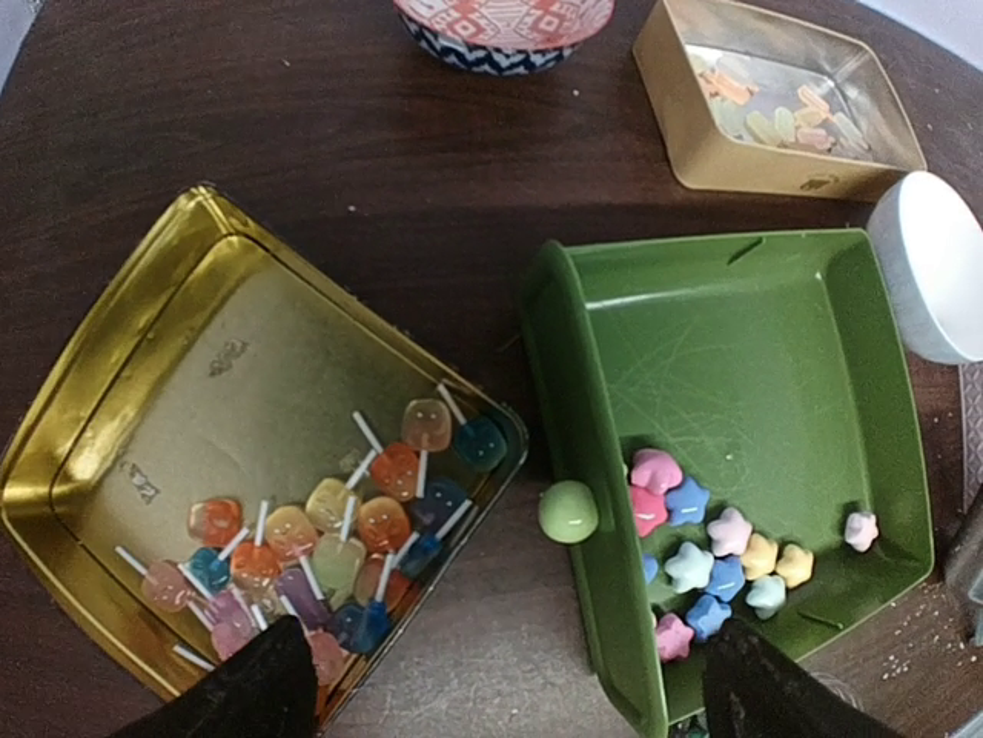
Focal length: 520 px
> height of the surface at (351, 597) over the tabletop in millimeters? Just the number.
16
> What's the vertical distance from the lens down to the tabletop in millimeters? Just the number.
227
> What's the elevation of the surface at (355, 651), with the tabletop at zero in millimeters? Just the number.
20
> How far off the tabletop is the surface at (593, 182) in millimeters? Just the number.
0
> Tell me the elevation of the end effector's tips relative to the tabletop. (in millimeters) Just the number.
128
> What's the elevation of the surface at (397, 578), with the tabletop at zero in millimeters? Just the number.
22
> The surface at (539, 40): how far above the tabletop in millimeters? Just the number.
56
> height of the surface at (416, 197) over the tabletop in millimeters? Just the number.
0
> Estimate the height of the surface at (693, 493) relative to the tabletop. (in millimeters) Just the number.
15
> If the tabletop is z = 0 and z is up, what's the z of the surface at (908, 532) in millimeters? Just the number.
31
